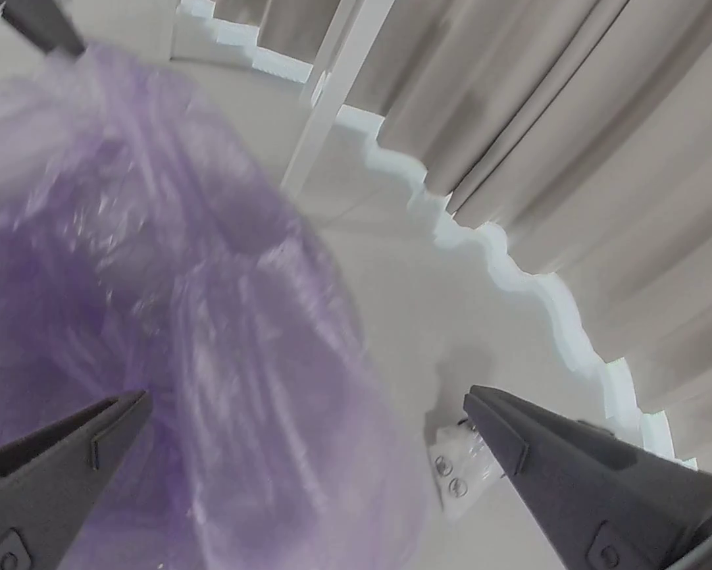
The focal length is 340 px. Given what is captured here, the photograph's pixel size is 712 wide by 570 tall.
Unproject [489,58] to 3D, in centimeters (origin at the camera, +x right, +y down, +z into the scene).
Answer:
(25.5, -39.2, 51.5)

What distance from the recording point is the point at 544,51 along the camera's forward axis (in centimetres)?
41.4

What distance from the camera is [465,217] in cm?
62.6

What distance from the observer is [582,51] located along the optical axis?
378 millimetres

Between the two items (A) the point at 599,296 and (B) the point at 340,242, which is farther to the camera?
(A) the point at 599,296

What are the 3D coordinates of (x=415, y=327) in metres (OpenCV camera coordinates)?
(0.088, 0.063, 0.509)

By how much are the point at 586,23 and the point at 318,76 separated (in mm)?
517

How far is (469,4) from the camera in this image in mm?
434

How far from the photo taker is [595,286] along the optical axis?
641 millimetres

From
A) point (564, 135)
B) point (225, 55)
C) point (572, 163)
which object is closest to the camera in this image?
point (564, 135)

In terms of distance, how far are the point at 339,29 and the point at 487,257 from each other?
1.801 ft

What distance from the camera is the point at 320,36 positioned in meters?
0.682

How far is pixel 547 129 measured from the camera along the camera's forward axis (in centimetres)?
47.1

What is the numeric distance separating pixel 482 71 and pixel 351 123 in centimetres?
31.9

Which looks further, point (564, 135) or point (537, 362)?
point (537, 362)

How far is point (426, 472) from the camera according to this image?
1.321ft

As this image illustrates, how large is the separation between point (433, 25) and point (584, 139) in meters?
0.353

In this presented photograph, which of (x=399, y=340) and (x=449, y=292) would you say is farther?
(x=449, y=292)

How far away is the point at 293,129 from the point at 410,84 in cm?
24.7

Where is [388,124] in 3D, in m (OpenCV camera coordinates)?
(0.074, -0.323, 0.649)

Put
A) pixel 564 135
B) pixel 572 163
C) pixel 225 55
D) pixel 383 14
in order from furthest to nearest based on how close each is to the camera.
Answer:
pixel 225 55 → pixel 572 163 → pixel 564 135 → pixel 383 14

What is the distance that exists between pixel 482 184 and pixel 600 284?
0.331 metres

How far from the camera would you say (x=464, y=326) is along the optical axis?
0.555 meters
